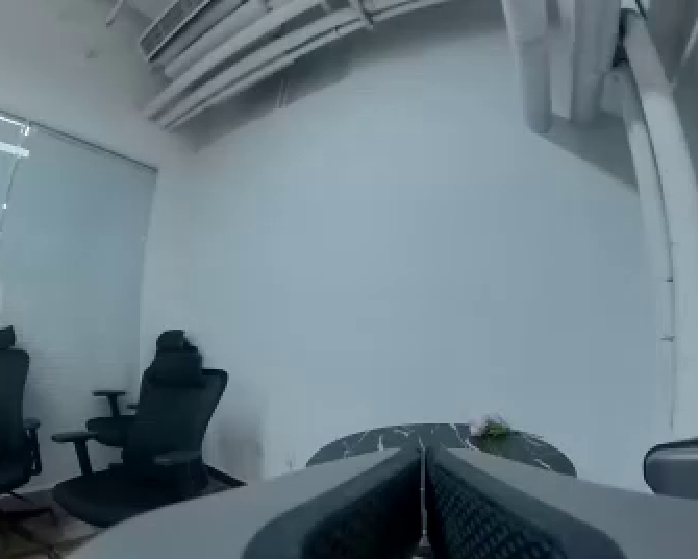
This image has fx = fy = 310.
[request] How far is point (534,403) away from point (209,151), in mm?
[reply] 3033 mm
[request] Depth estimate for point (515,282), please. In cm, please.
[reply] 121.1 cm
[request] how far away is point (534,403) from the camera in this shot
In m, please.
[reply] 1.091 m
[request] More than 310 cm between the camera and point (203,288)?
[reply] no
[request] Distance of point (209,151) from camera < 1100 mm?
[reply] no
